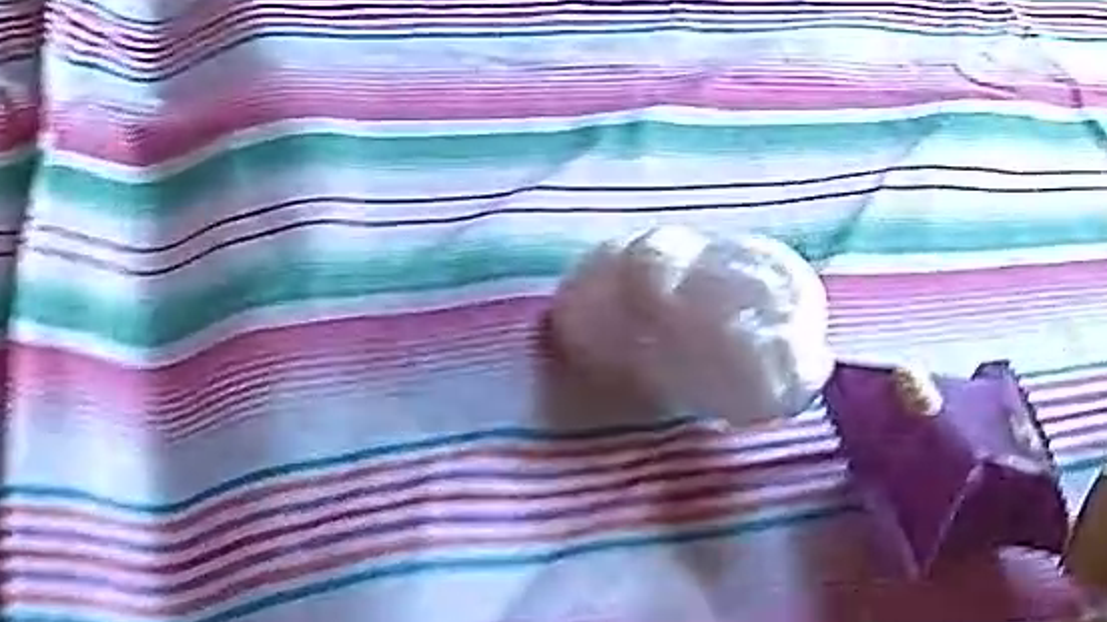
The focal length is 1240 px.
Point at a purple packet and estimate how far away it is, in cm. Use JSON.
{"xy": [953, 468], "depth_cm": 25.7}
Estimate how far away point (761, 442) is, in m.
0.289
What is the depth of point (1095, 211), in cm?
37.5
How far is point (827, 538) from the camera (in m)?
0.275
